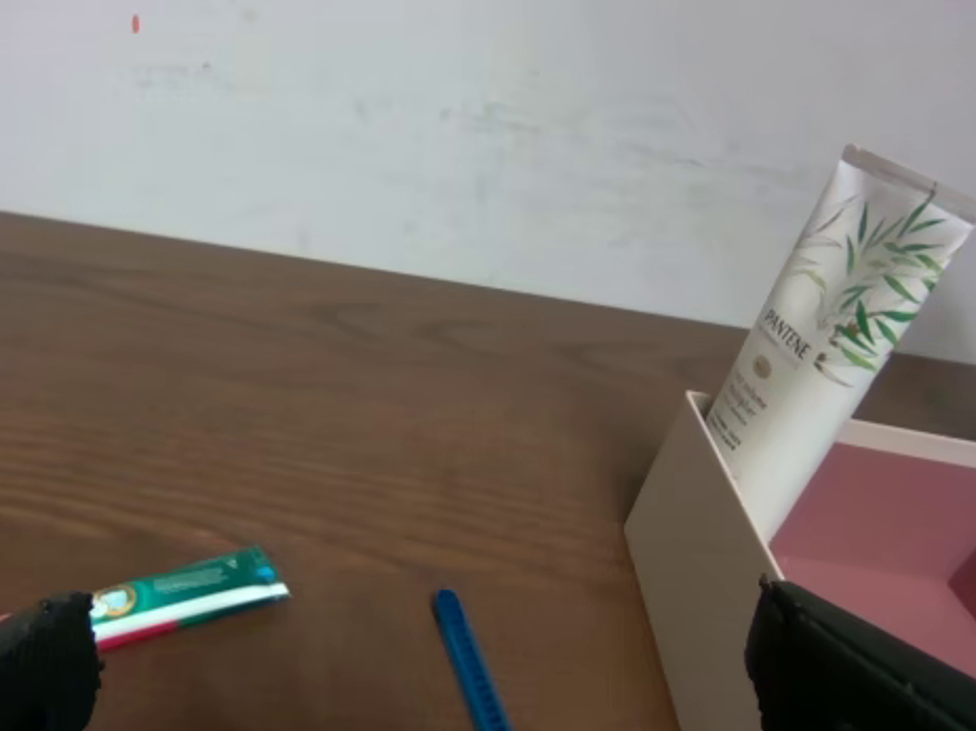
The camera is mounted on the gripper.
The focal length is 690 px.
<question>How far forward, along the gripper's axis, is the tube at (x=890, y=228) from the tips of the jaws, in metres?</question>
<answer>0.163</answer>
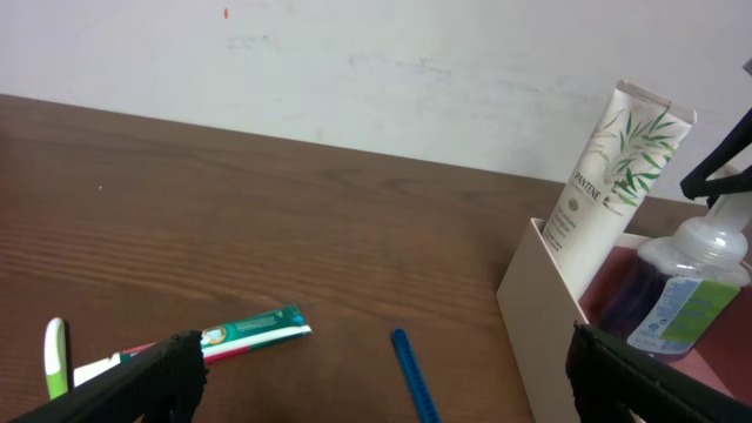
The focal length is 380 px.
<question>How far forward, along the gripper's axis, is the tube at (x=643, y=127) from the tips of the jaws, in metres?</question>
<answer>0.164</answer>
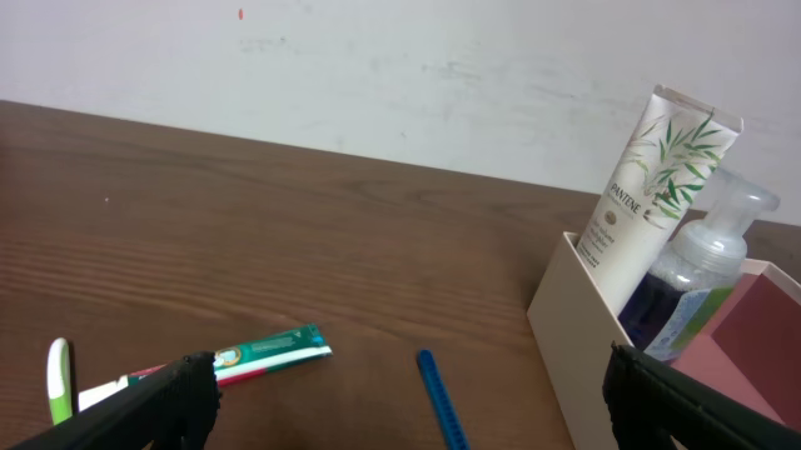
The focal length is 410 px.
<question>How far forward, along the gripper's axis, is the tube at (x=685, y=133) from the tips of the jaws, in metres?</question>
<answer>0.165</answer>
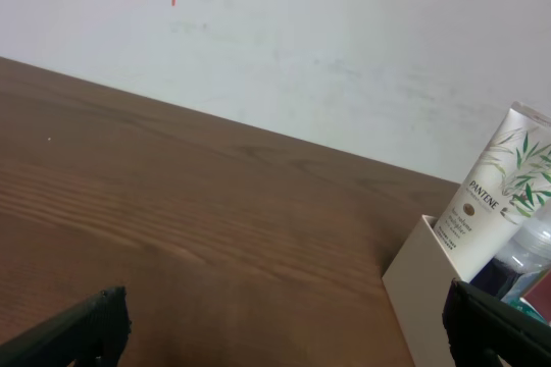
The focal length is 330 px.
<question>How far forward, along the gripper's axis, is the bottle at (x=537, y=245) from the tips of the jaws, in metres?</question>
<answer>0.155</answer>
